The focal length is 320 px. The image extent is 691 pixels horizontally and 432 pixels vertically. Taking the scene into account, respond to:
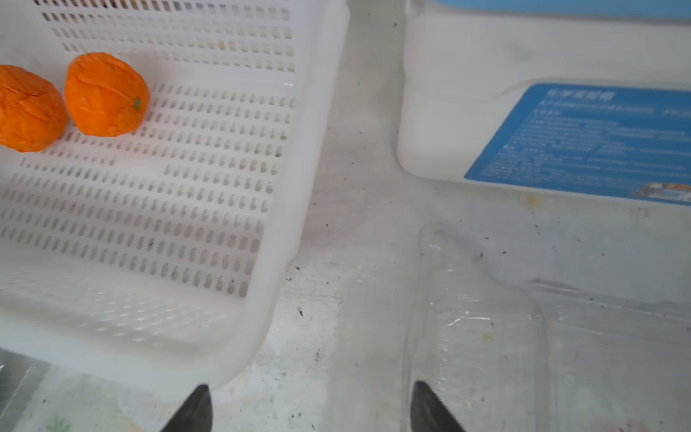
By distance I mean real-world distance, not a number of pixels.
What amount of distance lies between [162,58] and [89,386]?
274mm

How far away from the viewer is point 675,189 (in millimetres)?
232

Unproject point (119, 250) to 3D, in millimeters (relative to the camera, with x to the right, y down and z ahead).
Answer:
(-189, 27, 249)

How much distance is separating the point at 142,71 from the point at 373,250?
0.290 m

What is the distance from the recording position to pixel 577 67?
146 millimetres

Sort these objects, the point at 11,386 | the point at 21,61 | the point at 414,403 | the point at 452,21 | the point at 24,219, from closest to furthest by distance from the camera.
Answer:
the point at 414,403 → the point at 452,21 → the point at 11,386 → the point at 24,219 → the point at 21,61

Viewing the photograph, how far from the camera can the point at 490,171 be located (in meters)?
0.235

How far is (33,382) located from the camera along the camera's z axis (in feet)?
0.720

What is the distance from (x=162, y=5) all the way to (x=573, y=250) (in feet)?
1.217

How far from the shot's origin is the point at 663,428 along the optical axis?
0.715 ft

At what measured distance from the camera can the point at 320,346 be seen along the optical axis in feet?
0.752

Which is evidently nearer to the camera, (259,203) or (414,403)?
(414,403)

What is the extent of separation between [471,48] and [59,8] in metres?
0.366

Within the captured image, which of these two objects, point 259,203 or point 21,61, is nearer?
point 259,203

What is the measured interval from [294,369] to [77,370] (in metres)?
0.130

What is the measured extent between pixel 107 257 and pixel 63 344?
0.135m

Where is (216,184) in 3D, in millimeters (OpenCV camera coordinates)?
(-112, -25, 267)

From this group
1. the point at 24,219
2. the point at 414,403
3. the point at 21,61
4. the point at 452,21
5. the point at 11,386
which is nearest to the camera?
the point at 414,403

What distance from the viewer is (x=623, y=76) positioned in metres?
0.150

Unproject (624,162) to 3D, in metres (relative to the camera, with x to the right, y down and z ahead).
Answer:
(0.163, -0.030, 0.212)

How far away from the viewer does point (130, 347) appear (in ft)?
0.449

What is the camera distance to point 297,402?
21.8cm

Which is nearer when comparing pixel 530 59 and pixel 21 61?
pixel 530 59
